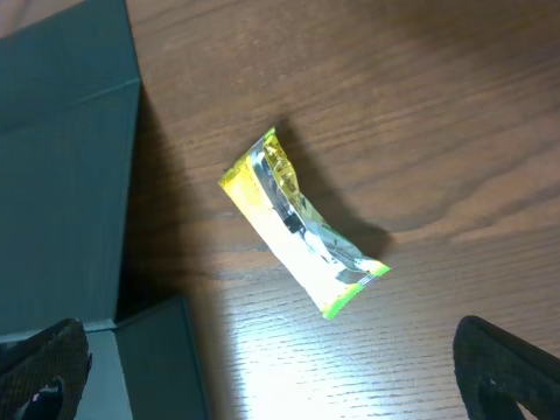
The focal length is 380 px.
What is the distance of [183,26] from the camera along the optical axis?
0.900ft

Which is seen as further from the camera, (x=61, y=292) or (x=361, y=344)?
(x=361, y=344)

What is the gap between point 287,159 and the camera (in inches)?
10.28

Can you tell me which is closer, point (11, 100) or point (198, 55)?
point (198, 55)

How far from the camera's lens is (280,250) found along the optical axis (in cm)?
24.2

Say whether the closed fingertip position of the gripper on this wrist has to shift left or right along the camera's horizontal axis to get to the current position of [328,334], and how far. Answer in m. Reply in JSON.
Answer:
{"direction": "right", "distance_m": 0.037}

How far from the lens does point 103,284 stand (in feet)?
0.715

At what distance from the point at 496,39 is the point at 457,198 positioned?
0.320 ft

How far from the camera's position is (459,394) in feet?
0.797

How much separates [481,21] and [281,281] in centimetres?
20.6

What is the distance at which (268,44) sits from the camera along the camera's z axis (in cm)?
26.0

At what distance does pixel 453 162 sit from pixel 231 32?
17.4 centimetres

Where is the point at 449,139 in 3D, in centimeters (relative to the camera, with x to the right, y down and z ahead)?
(10.5, -4.4, 23.7)

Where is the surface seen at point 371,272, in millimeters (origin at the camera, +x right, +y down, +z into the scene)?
(55, 37, 230)

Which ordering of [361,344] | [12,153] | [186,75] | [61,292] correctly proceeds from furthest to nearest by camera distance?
1. [12,153]
2. [186,75]
3. [361,344]
4. [61,292]

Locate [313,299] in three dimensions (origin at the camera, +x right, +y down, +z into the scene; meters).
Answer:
(0.023, 0.061, 0.262)

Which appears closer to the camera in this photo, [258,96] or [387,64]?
[387,64]

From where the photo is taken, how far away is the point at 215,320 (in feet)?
0.917

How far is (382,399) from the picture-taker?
0.254 metres

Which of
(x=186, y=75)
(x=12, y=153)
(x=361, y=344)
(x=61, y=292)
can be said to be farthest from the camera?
(x=12, y=153)

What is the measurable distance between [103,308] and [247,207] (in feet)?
0.342

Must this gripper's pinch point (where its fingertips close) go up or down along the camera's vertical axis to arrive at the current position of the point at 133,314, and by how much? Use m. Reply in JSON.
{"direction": "down", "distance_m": 0.032}

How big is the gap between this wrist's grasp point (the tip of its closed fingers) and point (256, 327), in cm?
18.5

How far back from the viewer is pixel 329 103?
0.253m

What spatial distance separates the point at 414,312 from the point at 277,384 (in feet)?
0.358

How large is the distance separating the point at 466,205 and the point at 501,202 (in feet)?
0.064

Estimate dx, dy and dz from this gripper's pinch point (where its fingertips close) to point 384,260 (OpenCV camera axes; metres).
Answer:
(0.072, -0.001, 0.155)
